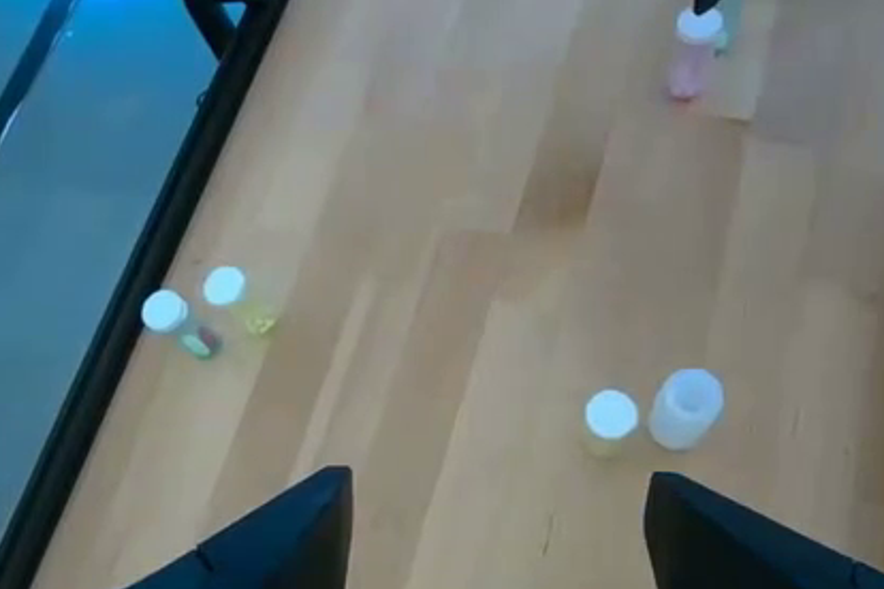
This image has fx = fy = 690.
find the forward offset of the small pale bottle at (227, 282) from the fingertips along the tool axis 331 mm
Which direction and how far sideways to align the fingertips with the small pale bottle at (227, 282)? left: 144 mm
